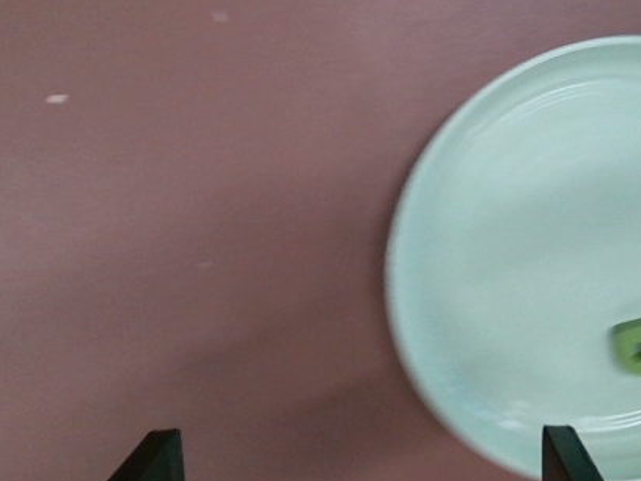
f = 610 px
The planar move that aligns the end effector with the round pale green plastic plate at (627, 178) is 11 centimeters right and 6 centimeters up.
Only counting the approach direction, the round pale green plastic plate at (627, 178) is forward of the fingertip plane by 12 centimeters.
